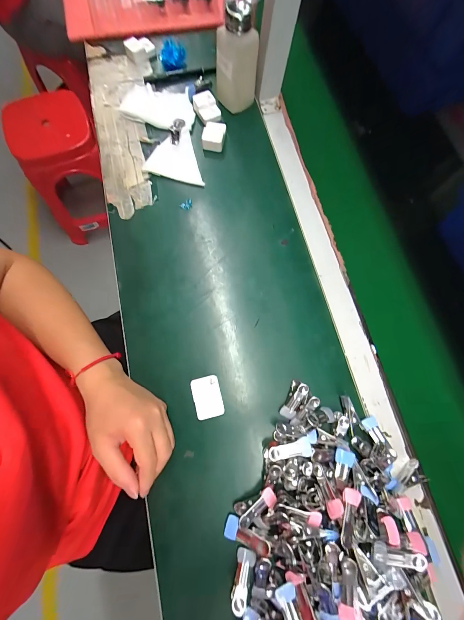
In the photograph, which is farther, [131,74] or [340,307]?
[131,74]

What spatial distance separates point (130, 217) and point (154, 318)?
0.172m

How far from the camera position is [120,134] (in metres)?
0.447

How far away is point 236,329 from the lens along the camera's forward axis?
1.227 ft

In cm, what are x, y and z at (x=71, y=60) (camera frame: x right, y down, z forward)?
(-57.3, -88.9, 91.6)

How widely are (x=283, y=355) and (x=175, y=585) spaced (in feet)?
0.979

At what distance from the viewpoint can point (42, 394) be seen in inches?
11.87

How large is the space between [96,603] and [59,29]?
1649 millimetres

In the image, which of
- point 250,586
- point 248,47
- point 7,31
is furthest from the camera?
point 7,31

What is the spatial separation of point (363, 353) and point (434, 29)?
520 mm

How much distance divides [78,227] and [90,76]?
2.276 feet

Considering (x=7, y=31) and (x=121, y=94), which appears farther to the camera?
(x=7, y=31)

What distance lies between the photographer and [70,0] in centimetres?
53.3

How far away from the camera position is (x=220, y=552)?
309 millimetres

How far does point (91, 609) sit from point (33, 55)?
1725 mm

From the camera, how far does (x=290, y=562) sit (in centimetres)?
27.8

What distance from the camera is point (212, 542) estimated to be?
1.023ft

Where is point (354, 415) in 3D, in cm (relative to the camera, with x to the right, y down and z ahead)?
(15.8, 13.6, 33.2)

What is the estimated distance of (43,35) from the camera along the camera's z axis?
2.916ft

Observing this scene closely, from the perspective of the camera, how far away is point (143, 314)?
0.371 metres

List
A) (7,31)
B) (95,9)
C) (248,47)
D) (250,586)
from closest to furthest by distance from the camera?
1. (250,586)
2. (248,47)
3. (95,9)
4. (7,31)

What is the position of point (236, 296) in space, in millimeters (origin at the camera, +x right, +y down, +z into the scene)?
(7, -20, 386)
